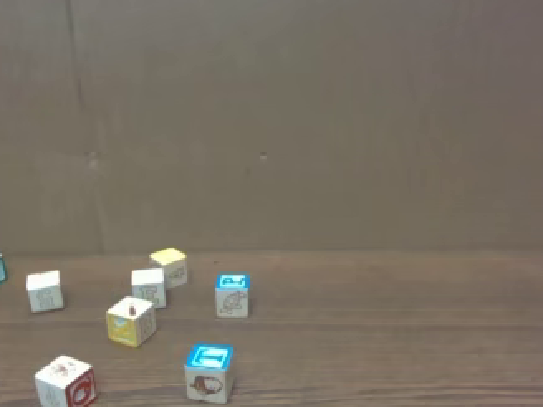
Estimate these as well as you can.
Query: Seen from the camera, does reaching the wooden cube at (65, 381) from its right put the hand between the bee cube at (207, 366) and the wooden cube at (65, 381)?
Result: yes
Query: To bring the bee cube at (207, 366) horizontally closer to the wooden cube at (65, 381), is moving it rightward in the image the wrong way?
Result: yes
